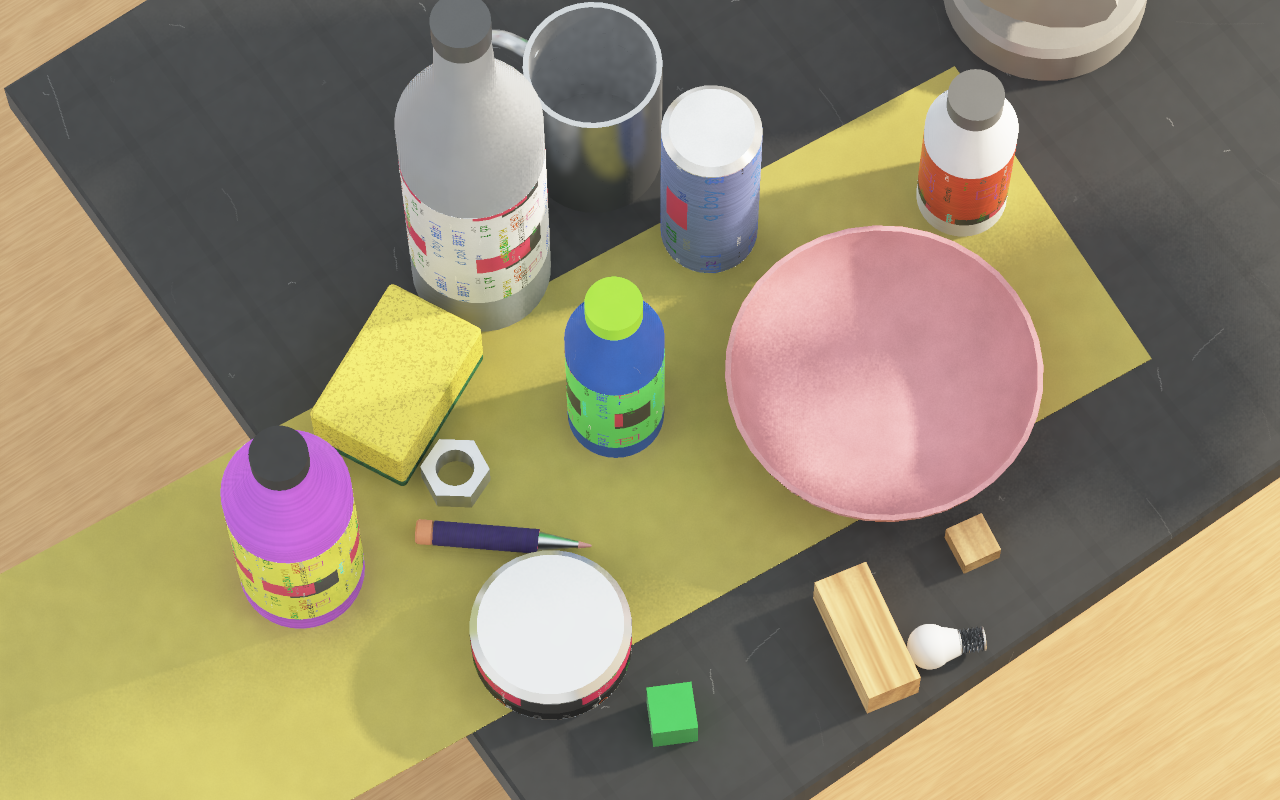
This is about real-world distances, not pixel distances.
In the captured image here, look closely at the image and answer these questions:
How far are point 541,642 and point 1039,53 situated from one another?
1.431ft

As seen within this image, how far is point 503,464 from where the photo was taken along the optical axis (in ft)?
8.16

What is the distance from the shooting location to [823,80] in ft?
8.45

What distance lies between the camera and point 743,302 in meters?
2.48

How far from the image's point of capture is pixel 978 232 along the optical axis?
253.7cm

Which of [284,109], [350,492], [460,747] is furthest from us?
[460,747]

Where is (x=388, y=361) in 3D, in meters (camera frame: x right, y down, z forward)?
(-0.134, -0.021, 2.468)

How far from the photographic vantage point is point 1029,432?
244.8 centimetres

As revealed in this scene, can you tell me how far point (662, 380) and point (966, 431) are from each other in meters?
0.17

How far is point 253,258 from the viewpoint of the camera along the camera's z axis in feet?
8.32

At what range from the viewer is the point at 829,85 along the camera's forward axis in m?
2.57

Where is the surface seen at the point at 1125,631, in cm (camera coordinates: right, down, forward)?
(33.3, 15.9, 318.1)

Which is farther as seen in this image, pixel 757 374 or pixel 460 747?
pixel 460 747

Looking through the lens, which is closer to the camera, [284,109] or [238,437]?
[284,109]

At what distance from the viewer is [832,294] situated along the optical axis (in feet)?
8.23

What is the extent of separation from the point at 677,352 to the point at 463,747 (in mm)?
705

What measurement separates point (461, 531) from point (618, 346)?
0.507ft
